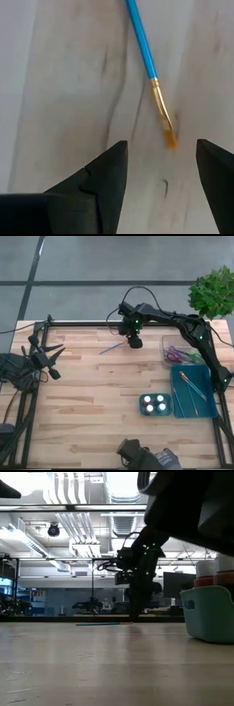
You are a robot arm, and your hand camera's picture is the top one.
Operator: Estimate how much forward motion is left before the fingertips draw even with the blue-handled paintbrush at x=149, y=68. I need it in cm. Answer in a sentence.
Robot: Looking down the gripper's axis, the fingertips are behind the blue-handled paintbrush at x=149, y=68 by 3.0 cm.
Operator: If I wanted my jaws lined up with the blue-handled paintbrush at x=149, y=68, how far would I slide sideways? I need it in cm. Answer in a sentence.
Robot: The left/right gap between the gripper fingers and the blue-handled paintbrush at x=149, y=68 measures 0.9 cm left.
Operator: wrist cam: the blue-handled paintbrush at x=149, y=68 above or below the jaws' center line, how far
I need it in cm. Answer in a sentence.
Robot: The TCP, moving up or down in the tool frame to center on the blue-handled paintbrush at x=149, y=68, needs to go 3.8 cm up.
